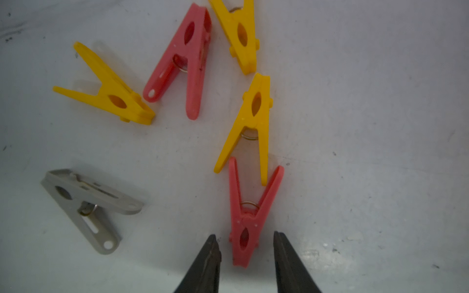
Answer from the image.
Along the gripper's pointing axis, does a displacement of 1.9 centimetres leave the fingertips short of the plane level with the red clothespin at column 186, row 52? yes
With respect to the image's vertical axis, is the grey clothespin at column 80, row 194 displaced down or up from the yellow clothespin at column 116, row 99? down
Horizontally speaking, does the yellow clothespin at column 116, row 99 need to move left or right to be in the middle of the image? right
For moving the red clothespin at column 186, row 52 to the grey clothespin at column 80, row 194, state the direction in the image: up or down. down
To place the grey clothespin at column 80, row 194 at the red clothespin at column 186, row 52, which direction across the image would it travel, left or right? right
